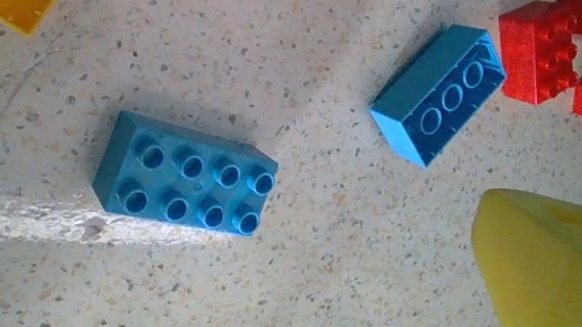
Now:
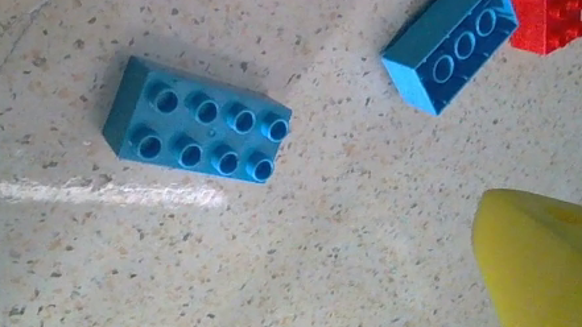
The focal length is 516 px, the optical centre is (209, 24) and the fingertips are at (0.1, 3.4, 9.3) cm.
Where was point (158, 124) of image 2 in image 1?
[144, 179]
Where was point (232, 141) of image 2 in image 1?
[218, 195]
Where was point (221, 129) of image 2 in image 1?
[206, 183]
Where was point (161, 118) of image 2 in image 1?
[147, 173]
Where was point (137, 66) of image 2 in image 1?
[126, 122]
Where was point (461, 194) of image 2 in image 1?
[457, 244]
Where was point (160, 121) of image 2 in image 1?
[146, 176]
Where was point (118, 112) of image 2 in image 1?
[107, 165]
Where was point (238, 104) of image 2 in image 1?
[224, 159]
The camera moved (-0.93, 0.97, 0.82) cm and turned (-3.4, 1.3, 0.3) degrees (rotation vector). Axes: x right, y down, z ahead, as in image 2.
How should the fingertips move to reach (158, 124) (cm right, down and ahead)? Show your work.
Match in image 1: (144, 179)
Lens distortion: small
Without the rotation = (144, 179) rotated by (3.4, -1.3, -0.3) degrees = (134, 147)
Shift in x = 134 - 158 = -24 px
Pixels from centre = 134 - 209 = -75 px
Depth = (focal length * move right - pixels from centre * move ahead) / shift = (516 * (-0.93) - (-75) * 0.82) / (-24) = (-479.88 - (-61.5)) / (-24) = -418.38 / (-24) = 17.4 cm
Right of the camera = (x - centre x) * depth / focal length = (158 - 209) * 17.4 / 516 = -1.7 cm
Down from the camera = (y - centre y) * depth / focal length = (124 - 24) * 17.4 / 516 = 3.4 cm
Offset = (right, down, depth) - fingertips = (-1.7, 3.4, 17.4) - (0.1, 3.4, 9.3) = (-1.8, 0.0, 8.1) cm
Between the fingers? no
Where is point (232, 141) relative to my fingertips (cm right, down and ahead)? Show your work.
Match in image 1: (218, 195)
Lens distortion: small
Without the rotation = (218, 195) rotated by (3.4, -1.3, -0.3) degrees = (207, 162)
Shift in x = 207 - 232 = -25 px
Pixels from centre = 207 - 209 = -2 px
Depth = (focal length * move right - pixels from centre * move ahead) / shift = (516 * (-0.93) - (-2) * 0.82) / (-25) = (-479.88 - (-1.64)) / (-25) = -478.24 / (-25) = 19.1 cm
Right of the camera = (x - centre x) * depth / focal length = (232 - 209) * 19.1 / 516 = 0.9 cm
Down from the camera = (y - centre y) * depth / focal length = (141 - 24) * 19.1 / 516 = 4.3 cm
Offset = (right, down, depth) - fingertips = (0.9, 4.3, 19.1) - (0.1, 3.4, 9.3) = (0.8, 0.9, 9.8) cm
Between the fingers? no
